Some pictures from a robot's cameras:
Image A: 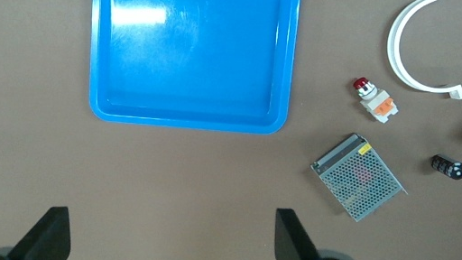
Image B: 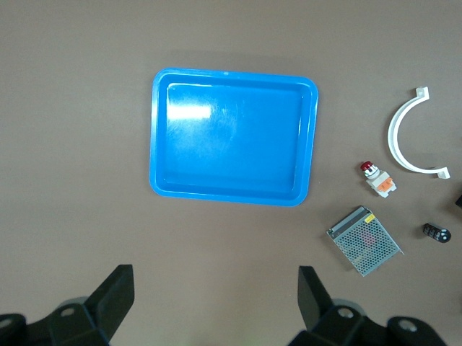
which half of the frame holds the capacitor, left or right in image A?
Right.

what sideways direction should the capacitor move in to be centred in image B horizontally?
Left.

